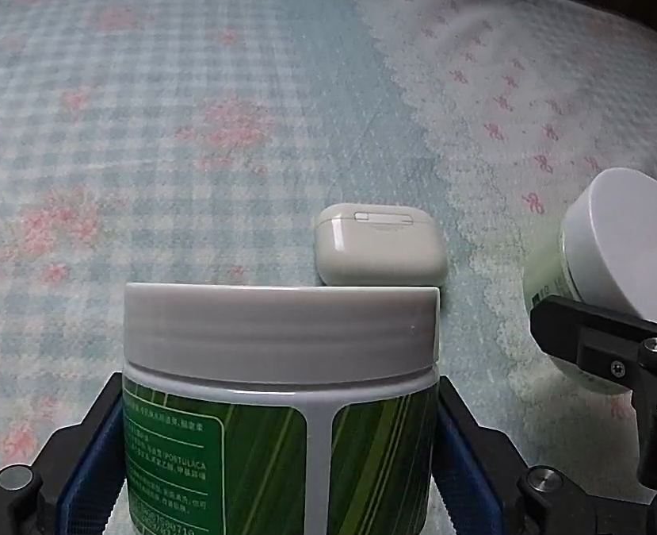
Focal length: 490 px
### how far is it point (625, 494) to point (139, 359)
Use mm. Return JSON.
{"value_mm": 215}

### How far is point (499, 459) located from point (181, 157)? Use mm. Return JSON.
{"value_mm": 211}

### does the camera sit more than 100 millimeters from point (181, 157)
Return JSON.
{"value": true}

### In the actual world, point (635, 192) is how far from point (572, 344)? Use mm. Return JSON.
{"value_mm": 59}

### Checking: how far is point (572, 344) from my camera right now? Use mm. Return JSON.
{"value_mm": 133}

